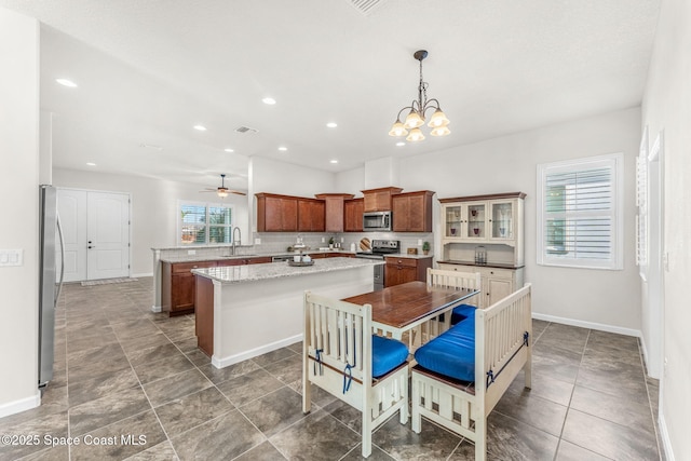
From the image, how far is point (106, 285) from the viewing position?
6.96 meters

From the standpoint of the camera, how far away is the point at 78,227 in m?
7.45

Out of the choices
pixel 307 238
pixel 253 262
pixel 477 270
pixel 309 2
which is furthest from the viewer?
pixel 307 238

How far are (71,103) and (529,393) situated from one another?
236 inches

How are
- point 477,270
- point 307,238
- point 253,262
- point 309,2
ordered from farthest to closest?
point 307,238 > point 253,262 > point 477,270 > point 309,2

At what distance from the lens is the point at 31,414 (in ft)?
6.97

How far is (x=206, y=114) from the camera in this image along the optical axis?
403 cm

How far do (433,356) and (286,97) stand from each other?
319cm

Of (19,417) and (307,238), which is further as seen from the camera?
(307,238)

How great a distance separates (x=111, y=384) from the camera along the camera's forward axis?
256 centimetres

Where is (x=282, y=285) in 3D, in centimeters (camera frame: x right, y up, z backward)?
(-75, -65, -340)

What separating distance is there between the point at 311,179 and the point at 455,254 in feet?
12.7

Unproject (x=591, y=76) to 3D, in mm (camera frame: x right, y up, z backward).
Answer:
(2538, 1596, -2975)

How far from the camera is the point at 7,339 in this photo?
82.2 inches

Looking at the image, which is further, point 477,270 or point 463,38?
point 477,270

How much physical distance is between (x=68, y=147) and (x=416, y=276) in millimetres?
7129

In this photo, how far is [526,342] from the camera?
242cm

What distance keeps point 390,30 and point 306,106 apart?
5.50ft

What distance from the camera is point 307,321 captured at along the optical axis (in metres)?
2.16

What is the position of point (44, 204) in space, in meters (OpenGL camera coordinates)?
(-2.43, 0.21, -2.33)

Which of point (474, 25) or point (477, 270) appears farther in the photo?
point (477, 270)

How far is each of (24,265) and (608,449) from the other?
13.8 feet

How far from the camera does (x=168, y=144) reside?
212 inches
